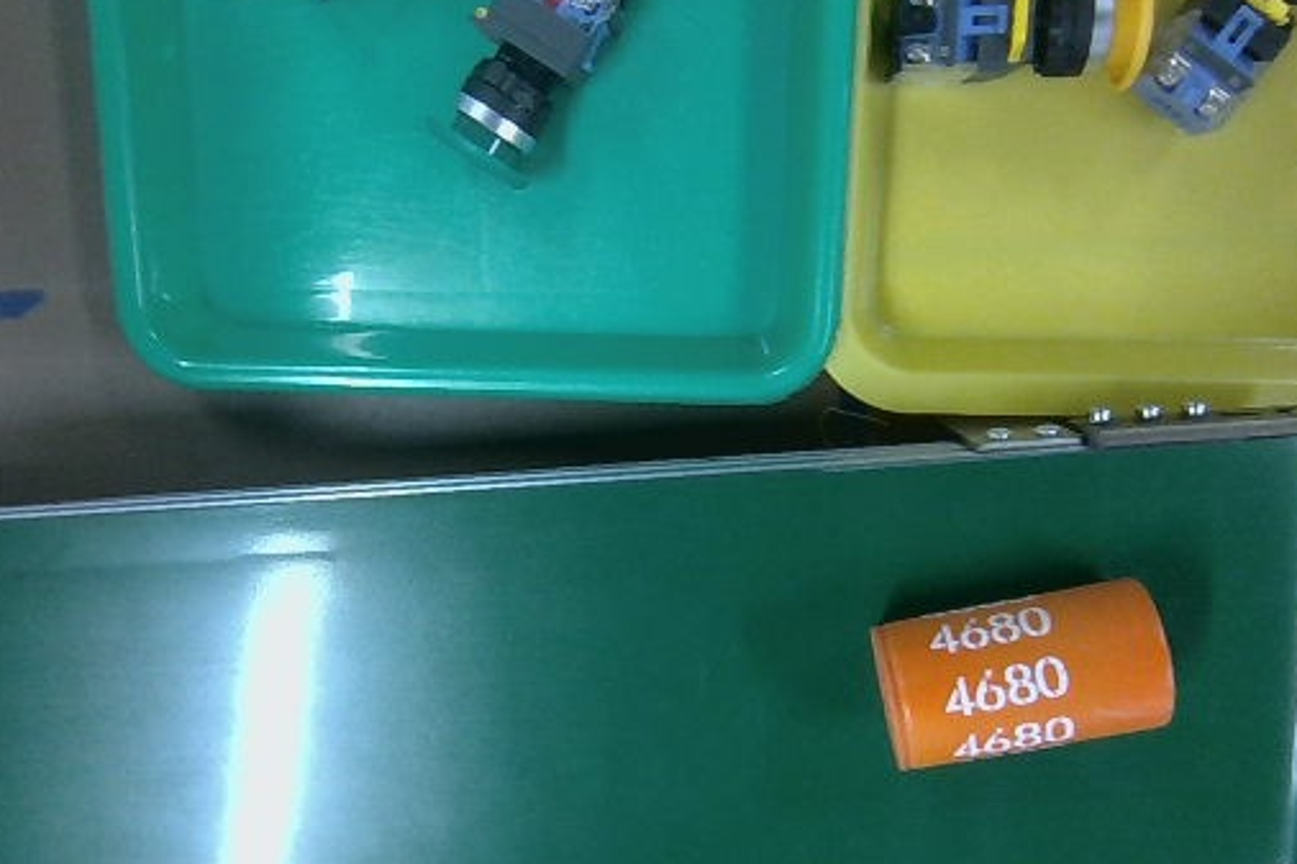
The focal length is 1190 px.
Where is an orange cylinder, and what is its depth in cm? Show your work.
Pixel: (1067, 667)
Edge pixels: (885, 701), (1167, 648)
Size in the image = √((1167 − 885)² + (701 − 648)²) = 287 px
True size ≈ 8.5 cm
Depth = focal length × true size ÷ size in the image = 1190 × 8.5 ÷ 287 = 35.2 cm
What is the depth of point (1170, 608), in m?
0.381
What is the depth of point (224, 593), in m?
0.399
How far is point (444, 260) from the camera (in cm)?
42.7
